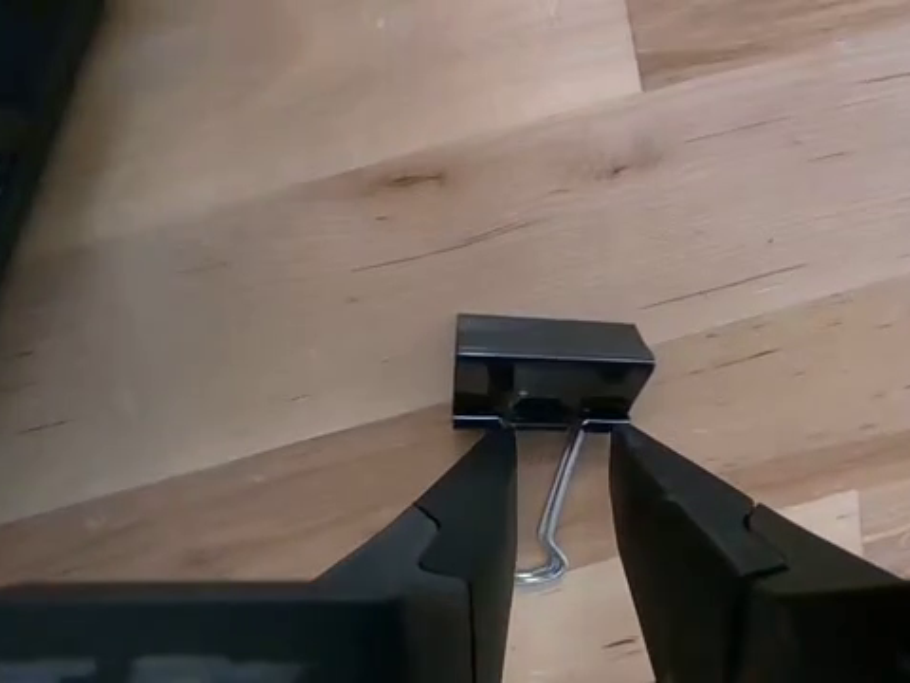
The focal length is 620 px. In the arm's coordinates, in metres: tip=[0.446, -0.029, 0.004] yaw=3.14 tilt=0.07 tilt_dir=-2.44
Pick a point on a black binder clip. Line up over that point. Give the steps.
Black binder clip: pixel (550, 372)
Going straight down, the gripper lands at: (570, 437)
Offset right in the image ≈ -0.005 m
Offset up in the image ≈ 0.015 m
Image right, in the arm's axes = (cos(yaw), sin(yaw)) = (cos(3.14), sin(3.14)) = (-1.000, 0.002)
Image up, in the arm's axes = (-sin(yaw), cos(yaw)) = (-0.002, -1.000)
Move = offset right * image right + offset up * image up = -0.005 * (-1.000, 0.002) + 0.015 * (-0.002, -1.000) = (0.005, -0.015) m
New position = tip + move = (0.446, -0.029) + (0.005, -0.015) = (0.451, -0.044) m
Distance to move = sqrt(0.005^2 + (-0.015)^2) = 0.016 m
Already lined up (within 0.02 m)? 0.016 < 0.02, so yes
